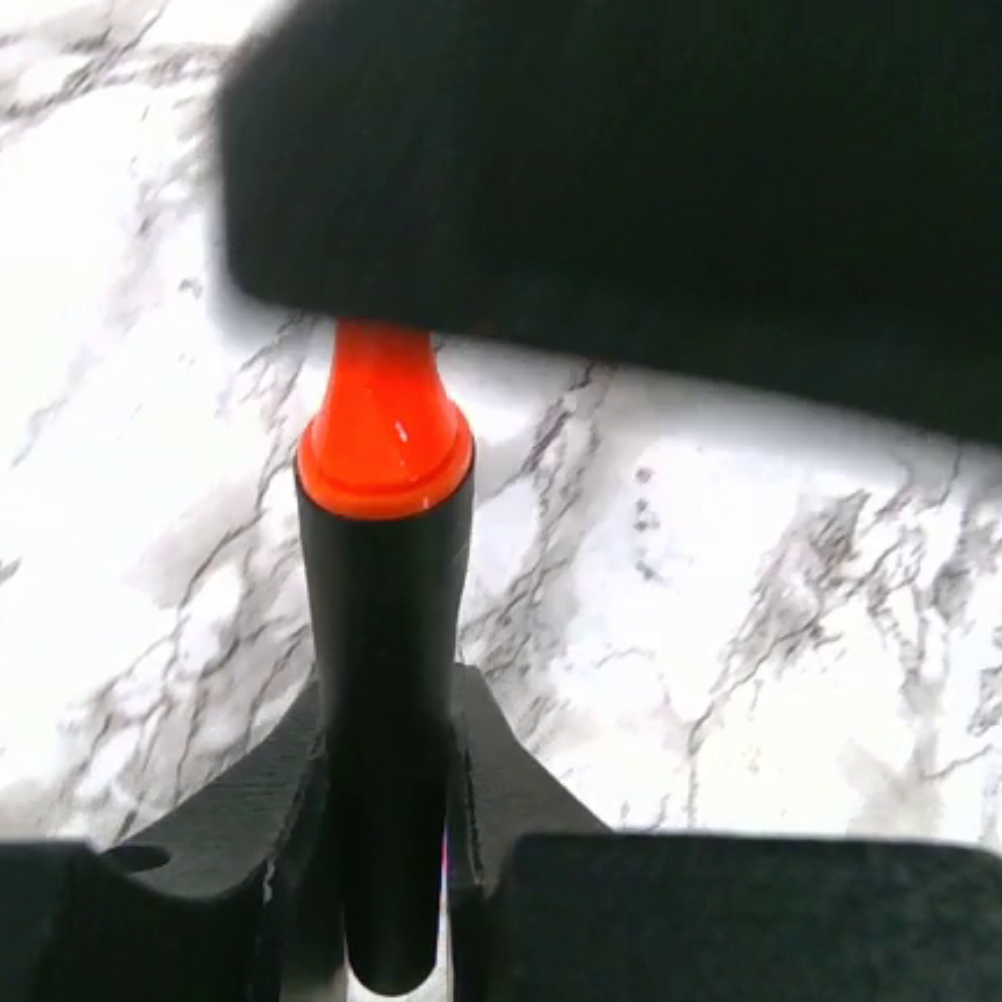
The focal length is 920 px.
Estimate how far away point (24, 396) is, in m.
0.264
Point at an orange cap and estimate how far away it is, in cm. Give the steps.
Pixel: (387, 447)
Endpoints: (324, 405), (472, 453)
Size in pixels = √((472 - 324)² + (453 - 405)²) = 156 px
Actual size ≈ 1.4 cm
Depth = focal length · actual size / size in pixels = 920 · 1.4 / 156 = 8.3 cm
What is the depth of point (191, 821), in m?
0.084
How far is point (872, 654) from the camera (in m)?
0.340
